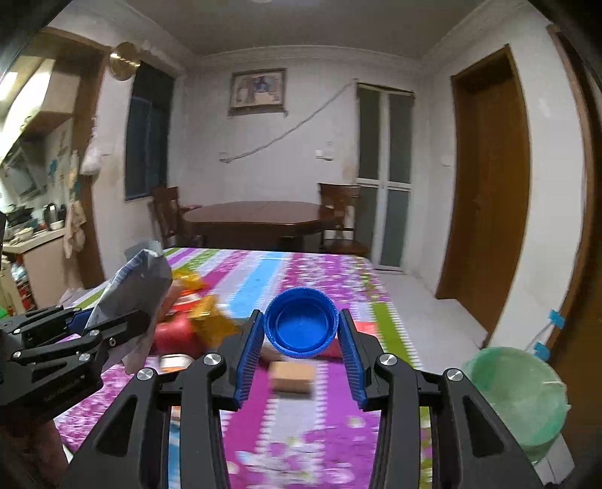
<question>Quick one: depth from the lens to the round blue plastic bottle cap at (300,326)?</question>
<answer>0.11 m</answer>
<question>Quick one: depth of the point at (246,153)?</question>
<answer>2.20 m</answer>
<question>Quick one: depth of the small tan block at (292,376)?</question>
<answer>0.23 m</answer>
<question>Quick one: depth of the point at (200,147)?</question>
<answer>2.17 m</answer>
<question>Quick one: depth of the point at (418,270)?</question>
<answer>2.44 m</answer>
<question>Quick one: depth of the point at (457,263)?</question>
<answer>1.82 m</answer>
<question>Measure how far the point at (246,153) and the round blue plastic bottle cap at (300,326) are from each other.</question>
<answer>2.42 m</answer>
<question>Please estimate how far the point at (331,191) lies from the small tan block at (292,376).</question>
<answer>2.15 m</answer>
